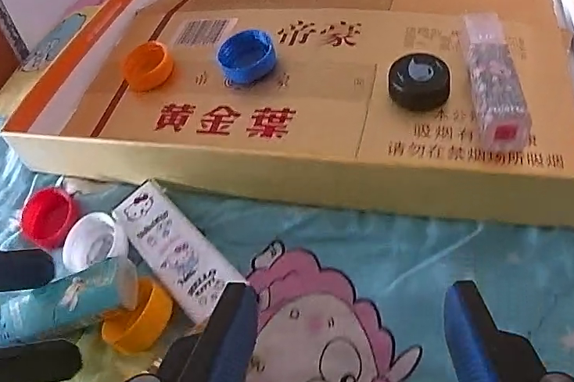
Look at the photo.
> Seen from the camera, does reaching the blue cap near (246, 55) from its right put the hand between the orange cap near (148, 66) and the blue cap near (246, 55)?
no
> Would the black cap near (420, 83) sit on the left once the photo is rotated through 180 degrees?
yes
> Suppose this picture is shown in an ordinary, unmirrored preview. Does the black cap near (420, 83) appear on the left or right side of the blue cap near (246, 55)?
right
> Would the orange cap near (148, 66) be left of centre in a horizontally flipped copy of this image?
no
